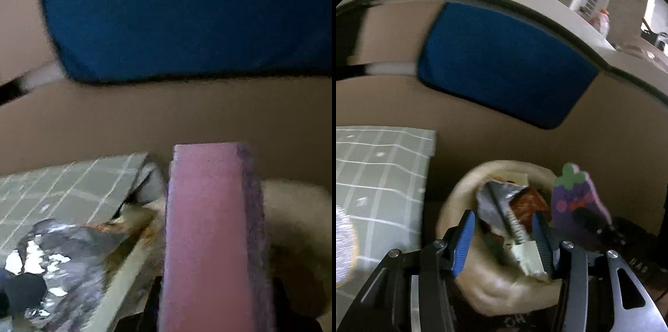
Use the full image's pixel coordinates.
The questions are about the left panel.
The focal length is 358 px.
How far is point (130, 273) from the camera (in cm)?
19.9
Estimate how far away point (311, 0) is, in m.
0.264
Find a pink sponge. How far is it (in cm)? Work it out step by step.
Position in the image: (211, 288)
Opposite edges: (161, 294), (272, 294)
Size in pixels = 272 − 161 = 111 px
Actual size ≈ 3.1 cm
Distance from the camera = focal length × actual size / size in pixels = 358 × 3.1 / 111 = 10.0 cm
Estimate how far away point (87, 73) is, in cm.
36.4
